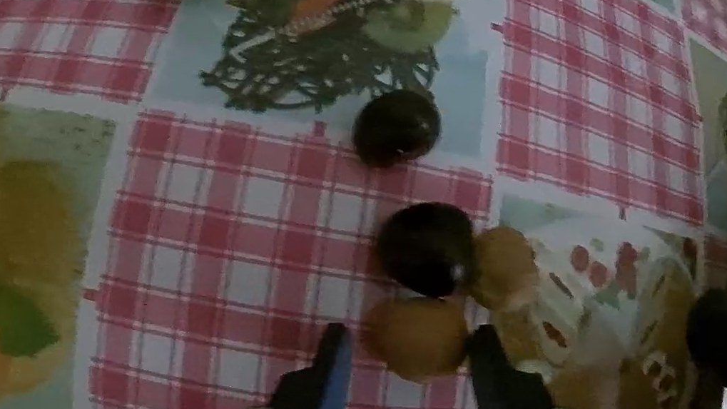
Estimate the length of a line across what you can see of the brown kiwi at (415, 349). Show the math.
Real size ≈ 2.4 cm
Opposite edges: (415, 297), (415, 382)
Size in pixels = 382 − 297 = 85 px
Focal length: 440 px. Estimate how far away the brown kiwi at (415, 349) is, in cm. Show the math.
Distance from the camera = focal length × real size / size in pixels = 440 × 2.4 / 85 = 12.4 cm
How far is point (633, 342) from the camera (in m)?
0.161
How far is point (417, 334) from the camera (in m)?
0.117
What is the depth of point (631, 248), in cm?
16.7
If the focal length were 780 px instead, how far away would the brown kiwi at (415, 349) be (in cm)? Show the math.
Distance from the camera = focal length × real size / size in pixels = 780 × 2.4 / 85 = 22.0 cm
